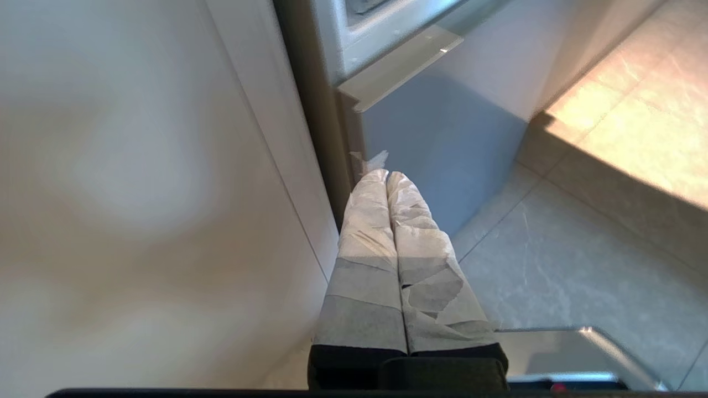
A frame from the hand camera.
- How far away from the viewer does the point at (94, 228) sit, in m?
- Approx. 0.344 m
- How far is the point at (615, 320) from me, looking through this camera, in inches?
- Approx. 40.2 in
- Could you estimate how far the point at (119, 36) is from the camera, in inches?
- Approx. 10.8 in
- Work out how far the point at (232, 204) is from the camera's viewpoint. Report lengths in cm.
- Approx. 47.1 cm
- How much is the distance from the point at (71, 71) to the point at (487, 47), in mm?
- Approx. 537 mm
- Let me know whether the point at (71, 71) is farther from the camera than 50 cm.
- No
